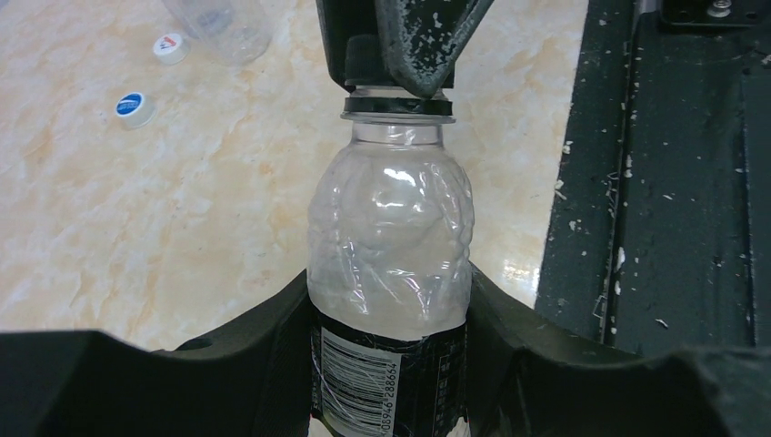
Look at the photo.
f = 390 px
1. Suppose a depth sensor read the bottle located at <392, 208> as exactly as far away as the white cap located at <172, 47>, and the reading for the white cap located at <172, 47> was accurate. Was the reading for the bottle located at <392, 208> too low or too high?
Too high.
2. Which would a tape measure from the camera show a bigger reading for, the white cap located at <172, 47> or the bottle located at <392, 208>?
The white cap.
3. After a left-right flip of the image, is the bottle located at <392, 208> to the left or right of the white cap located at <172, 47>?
Left.
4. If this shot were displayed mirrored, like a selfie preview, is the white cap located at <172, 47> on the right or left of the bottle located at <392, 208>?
Right.
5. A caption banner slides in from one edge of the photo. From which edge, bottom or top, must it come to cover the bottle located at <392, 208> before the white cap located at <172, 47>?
Bottom.
